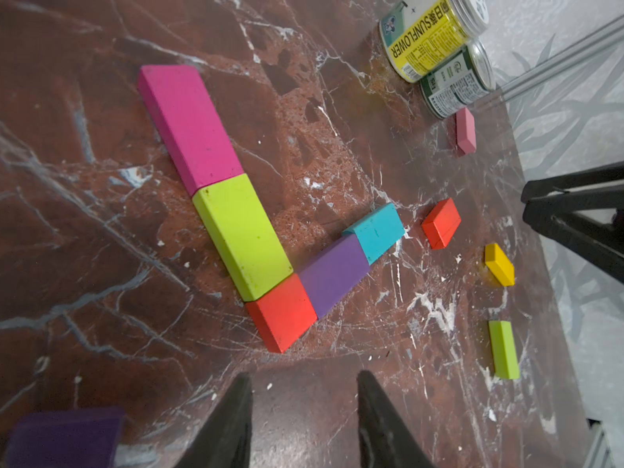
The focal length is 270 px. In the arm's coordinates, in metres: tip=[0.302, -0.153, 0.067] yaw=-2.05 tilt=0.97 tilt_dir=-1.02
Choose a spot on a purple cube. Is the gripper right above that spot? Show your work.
Purple cube: at (64, 438)
Spot straight below the gripper: (239, 367)
Gap right in the image ≈ -0.066 m
Gap up in the image ≈ -0.014 m
Image right, in the arm's axes = (cos(yaw), sin(yaw)) = (cos(-2.05), sin(-2.05)) = (-0.461, -0.887)
Image up, in the arm's axes = (-sin(yaw), cos(yaw)) = (0.887, -0.461)
Move = gap right × image right + gap up × image up = -0.066 × (-0.461, -0.887) + (-0.014) × (0.887, -0.461) = (0.018, 0.065) m
Goal = tip + move = (0.302, -0.153) + (0.018, 0.065) = (0.320, -0.088) m
Length of the move = √(0.018² + 0.065²) = 0.067 m
Lined up (within 0.02 m)? 0.067 ≥ 0.02, so no
